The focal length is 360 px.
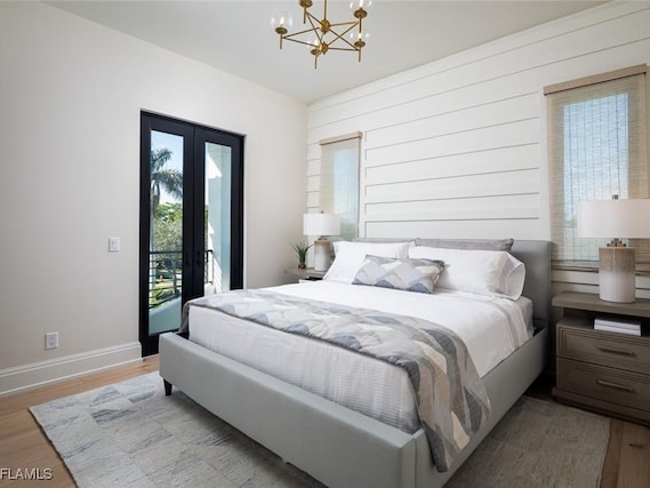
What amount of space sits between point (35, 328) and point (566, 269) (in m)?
4.03

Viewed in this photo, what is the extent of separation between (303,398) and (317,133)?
12.4 feet

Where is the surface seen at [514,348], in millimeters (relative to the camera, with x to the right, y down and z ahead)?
(1171, 640, 2150)

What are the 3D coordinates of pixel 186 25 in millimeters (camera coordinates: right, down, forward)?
(-1138, -1807, 3003)

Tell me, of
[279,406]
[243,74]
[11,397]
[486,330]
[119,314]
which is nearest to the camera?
[279,406]

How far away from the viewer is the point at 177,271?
3579 mm

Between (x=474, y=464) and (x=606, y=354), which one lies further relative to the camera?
(x=606, y=354)

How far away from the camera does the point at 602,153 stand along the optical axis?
8.35ft

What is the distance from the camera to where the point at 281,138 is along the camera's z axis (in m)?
4.46

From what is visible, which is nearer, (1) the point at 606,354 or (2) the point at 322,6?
(1) the point at 606,354

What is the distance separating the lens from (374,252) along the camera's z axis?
3341 millimetres

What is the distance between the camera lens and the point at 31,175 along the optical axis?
268cm

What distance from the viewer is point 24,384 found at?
104 inches

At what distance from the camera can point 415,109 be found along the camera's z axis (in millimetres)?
3628

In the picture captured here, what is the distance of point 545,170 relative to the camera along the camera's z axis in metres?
2.81

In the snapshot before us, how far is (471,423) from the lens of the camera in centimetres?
146

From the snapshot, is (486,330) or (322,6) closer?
(486,330)

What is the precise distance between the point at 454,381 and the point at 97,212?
2.96 metres

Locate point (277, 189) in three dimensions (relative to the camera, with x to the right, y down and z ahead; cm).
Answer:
(-58, -68, 443)

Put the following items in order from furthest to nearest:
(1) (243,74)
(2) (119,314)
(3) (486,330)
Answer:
(1) (243,74)
(2) (119,314)
(3) (486,330)

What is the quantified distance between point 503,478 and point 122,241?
10.4 feet

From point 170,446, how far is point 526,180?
3.12 metres

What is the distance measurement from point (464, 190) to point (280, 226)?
7.33 ft
